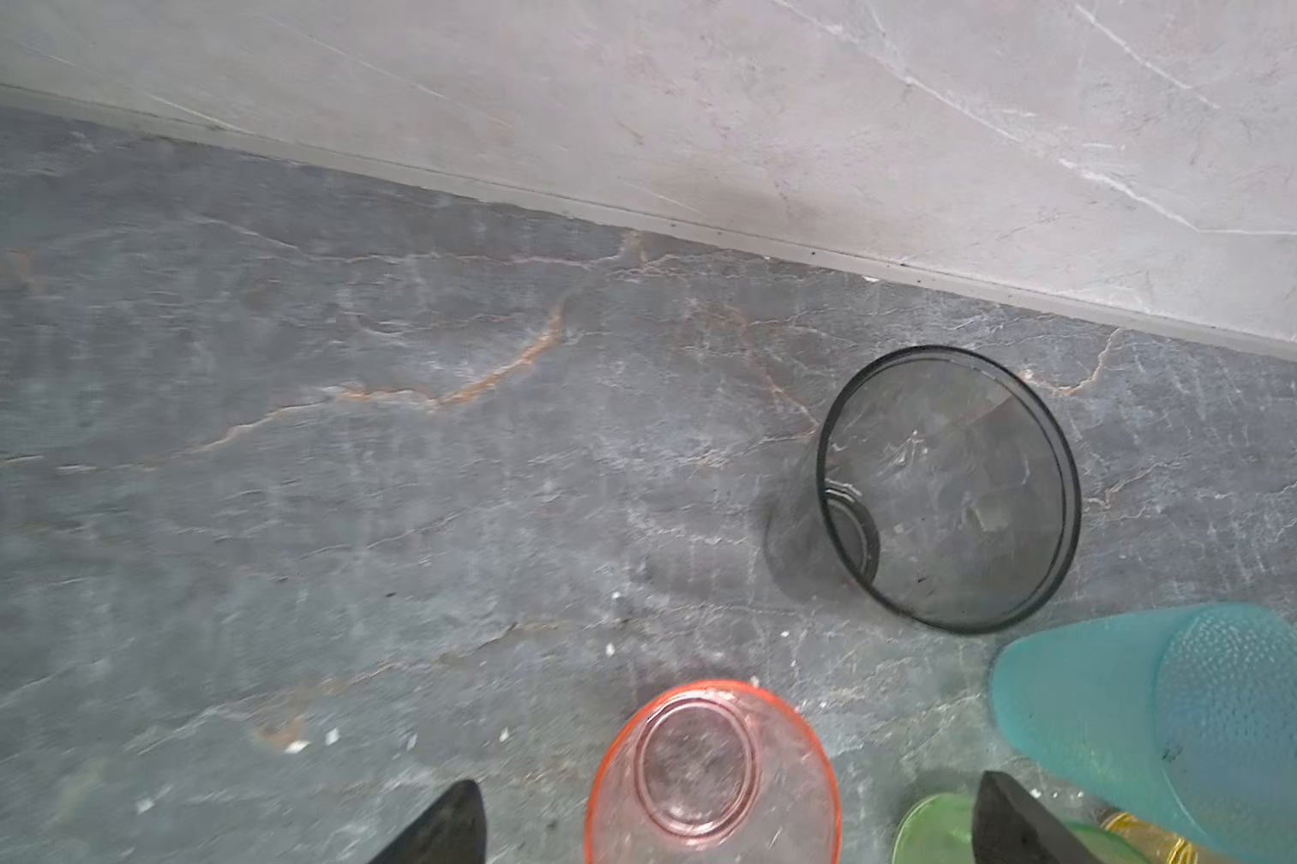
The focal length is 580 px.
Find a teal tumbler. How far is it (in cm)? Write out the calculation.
Position in the image: (1182, 709)
Opposite edges: (1136, 815), (1232, 603)
Apparent span = √((1232 - 1136)² + (815 - 603)²) = 233 px
Physical span ≈ 7.9 cm
Depth = focal length × physical span / apparent span = 580 × 7.9 / 233 = 19.7 cm
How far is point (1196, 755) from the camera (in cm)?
19.0
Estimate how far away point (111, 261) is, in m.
0.283
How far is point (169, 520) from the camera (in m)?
0.262
